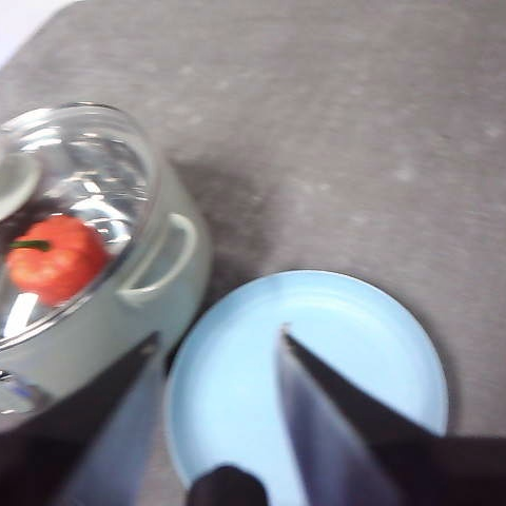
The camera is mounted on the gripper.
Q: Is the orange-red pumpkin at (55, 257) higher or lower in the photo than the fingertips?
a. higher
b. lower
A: a.
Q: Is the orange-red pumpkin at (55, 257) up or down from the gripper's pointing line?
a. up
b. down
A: b.
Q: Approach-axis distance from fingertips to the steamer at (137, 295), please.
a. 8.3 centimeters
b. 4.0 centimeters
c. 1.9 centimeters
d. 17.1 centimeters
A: d.
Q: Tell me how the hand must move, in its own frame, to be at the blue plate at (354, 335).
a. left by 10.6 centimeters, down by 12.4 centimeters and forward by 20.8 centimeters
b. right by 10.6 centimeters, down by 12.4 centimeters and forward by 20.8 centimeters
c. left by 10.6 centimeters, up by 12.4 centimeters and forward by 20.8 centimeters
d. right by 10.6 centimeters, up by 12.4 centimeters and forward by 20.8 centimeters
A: b.
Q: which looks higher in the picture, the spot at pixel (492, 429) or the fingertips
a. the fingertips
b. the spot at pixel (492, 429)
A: a.
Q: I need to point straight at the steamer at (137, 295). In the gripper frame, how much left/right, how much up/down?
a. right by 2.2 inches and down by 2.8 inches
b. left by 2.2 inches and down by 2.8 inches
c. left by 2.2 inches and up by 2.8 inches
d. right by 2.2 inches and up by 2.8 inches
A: b.
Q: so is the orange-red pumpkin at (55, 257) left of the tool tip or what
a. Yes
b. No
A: a.
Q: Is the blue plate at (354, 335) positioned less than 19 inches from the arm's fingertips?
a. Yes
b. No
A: a.
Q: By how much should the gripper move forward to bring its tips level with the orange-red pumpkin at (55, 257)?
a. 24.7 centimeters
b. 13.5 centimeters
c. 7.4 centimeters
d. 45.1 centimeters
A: a.
